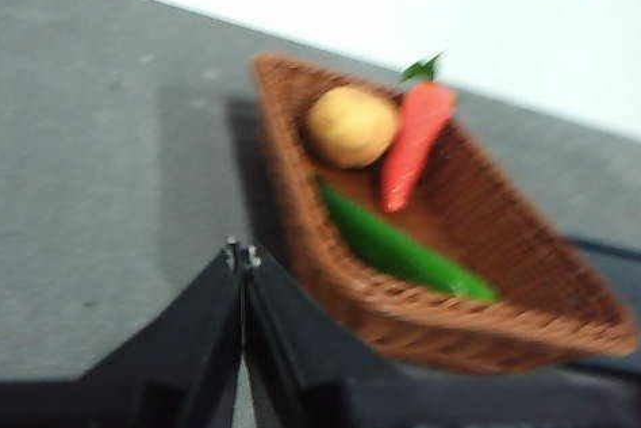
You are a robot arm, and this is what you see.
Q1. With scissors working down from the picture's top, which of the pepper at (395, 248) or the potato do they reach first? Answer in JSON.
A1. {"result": "the potato"}

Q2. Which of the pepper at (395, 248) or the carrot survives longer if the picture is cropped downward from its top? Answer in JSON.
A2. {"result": "the pepper"}

